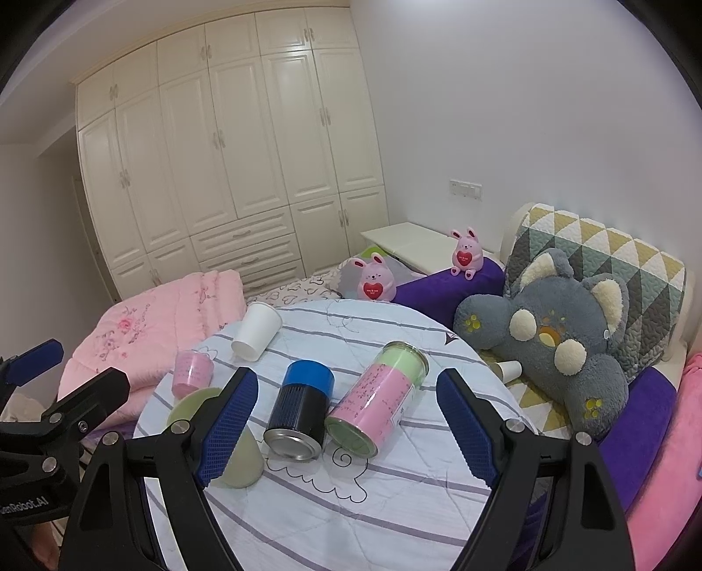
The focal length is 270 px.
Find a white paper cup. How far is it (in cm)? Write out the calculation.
Pixel: (262, 322)
Opposite edges: (240, 325), (272, 339)
Apparent span = sqrt((272 - 240)^2 + (339 - 325)^2) = 35 px
Physical span ≈ 5.9 cm
Distance = focal length * physical span / apparent span = 270 * 5.9 / 35 = 45.5 cm
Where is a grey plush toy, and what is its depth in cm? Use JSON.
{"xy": [559, 326], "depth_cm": 54.0}
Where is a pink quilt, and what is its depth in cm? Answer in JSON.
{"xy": [140, 336], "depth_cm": 89.6}
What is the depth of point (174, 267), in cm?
175.3
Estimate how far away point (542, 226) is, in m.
0.713
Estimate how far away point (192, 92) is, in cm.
125.0
